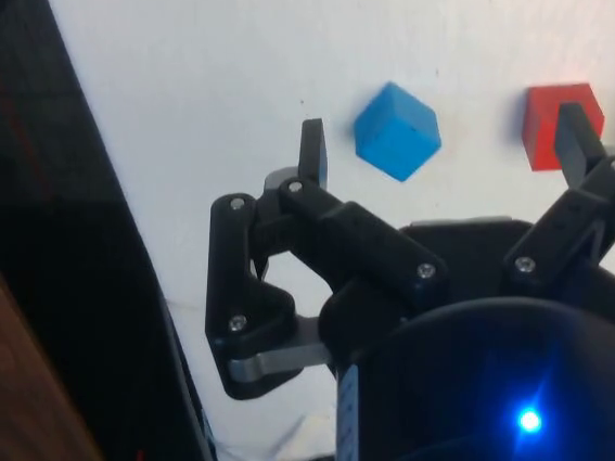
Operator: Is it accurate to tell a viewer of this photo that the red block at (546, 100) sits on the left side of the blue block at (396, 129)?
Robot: No
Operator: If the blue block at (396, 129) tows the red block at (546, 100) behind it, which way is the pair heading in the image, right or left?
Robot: Left
